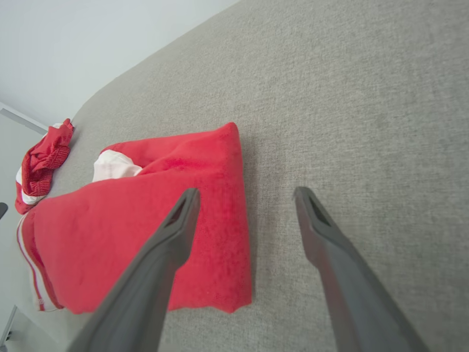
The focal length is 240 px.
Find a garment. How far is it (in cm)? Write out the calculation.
Location: (46, 155)
Edges: (24, 155), (53, 170)
Size in pixels = √((53 − 24)² + (170 − 155)²) = 33 px
Actual size ≈ 5.4 cm
Depth = focal length × actual size ÷ size in pixels = 240 × 5.4 ÷ 33 = 39.3 cm
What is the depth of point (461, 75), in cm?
11.7
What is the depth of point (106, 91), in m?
0.460
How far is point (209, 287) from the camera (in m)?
0.126
